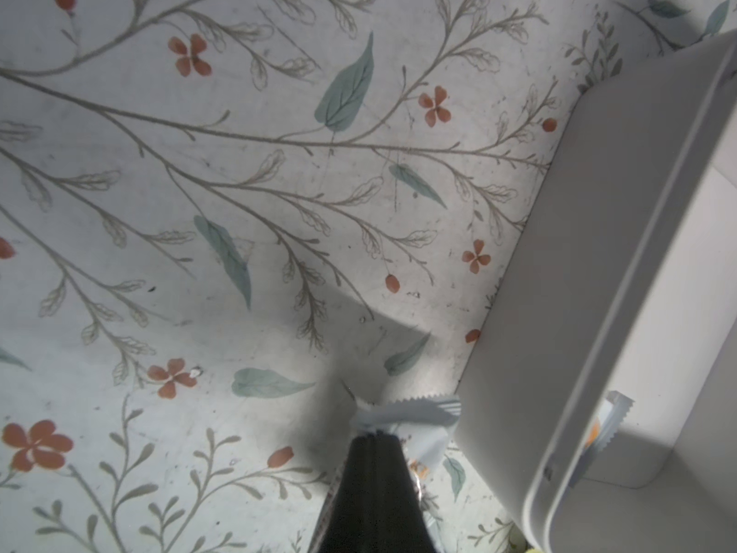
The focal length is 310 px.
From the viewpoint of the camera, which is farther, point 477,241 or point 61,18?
point 477,241

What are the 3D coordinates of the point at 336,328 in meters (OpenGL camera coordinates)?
(-0.013, -0.020, -0.129)

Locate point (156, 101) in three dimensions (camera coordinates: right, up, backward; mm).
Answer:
(-68, 53, -100)

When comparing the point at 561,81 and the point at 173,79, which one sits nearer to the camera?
the point at 173,79

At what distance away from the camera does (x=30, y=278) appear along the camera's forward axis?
9.8 cm

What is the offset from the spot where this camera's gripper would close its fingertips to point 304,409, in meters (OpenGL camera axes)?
(-0.028, -0.002, -0.036)

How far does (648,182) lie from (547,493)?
10.1 cm

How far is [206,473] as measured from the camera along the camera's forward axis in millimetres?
125

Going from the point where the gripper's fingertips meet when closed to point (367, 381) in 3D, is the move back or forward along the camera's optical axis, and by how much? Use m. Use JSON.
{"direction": "forward", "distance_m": 0.042}

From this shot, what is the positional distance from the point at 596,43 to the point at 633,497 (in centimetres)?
24.8

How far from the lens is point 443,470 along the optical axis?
158mm

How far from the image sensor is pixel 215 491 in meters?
0.127

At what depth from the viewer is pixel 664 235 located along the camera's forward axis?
0.094 meters

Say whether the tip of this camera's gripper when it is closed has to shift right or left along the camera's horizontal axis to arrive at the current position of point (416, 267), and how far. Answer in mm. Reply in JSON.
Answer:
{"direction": "right", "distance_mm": 20}

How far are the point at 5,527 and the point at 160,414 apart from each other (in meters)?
0.060

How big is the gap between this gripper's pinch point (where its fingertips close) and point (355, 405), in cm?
4.3

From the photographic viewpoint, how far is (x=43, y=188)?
96mm

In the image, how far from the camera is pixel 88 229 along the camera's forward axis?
100 millimetres

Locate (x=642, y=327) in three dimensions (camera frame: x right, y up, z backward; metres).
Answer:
(0.159, -0.028, -0.179)

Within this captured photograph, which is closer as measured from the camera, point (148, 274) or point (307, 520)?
point (148, 274)

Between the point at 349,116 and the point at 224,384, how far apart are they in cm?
10.7

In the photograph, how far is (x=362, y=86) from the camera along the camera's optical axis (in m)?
0.116

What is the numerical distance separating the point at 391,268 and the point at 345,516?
0.279 feet

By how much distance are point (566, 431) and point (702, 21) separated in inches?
8.02

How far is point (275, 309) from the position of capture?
121 mm
